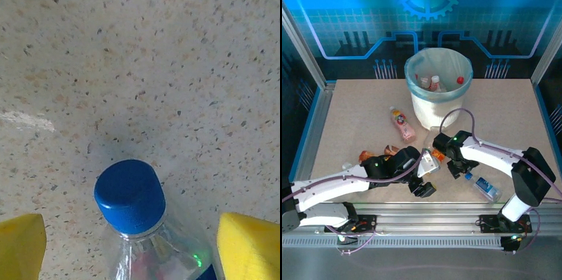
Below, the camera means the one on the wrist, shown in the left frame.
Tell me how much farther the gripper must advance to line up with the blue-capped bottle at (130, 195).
0.029 metres.

